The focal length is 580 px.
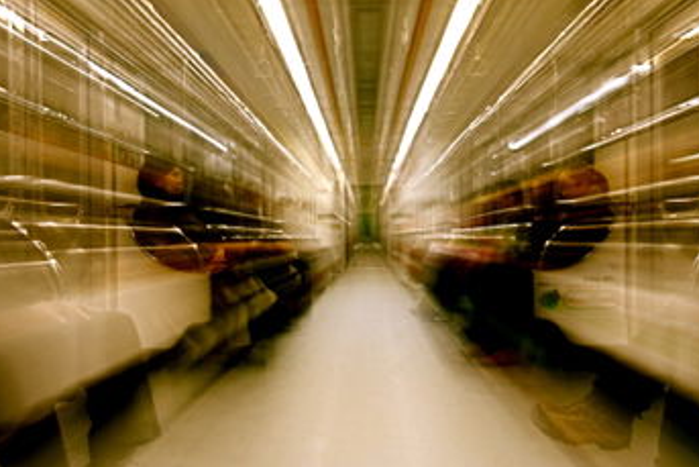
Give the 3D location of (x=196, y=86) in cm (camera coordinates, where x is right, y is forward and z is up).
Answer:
(-134, 514, 130)

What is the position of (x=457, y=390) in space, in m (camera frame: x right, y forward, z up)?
(0.66, 3.52, -0.95)

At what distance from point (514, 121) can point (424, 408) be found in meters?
3.94

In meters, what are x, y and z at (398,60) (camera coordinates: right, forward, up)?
(0.48, 5.57, 1.67)

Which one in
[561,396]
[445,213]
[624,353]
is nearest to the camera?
[624,353]

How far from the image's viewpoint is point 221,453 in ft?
8.38

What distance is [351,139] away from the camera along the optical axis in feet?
35.5

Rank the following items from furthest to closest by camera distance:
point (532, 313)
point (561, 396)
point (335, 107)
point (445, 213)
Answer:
1. point (445, 213)
2. point (335, 107)
3. point (532, 313)
4. point (561, 396)

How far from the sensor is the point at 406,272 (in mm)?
12710

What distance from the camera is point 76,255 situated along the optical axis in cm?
327

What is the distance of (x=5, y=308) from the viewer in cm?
230

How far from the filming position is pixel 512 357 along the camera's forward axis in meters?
4.25

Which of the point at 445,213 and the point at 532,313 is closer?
the point at 532,313

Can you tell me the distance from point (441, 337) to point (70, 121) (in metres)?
3.53

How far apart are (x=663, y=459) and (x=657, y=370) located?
416 mm

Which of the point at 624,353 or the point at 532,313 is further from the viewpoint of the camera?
the point at 532,313

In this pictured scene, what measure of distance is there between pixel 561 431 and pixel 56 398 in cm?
211

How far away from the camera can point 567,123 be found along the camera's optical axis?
4746 mm

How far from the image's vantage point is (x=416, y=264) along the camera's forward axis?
1107 centimetres

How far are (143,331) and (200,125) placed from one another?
2596 millimetres

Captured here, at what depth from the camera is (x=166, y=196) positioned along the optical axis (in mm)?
4394

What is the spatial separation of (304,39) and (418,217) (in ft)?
28.4

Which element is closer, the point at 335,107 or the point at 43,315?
the point at 43,315
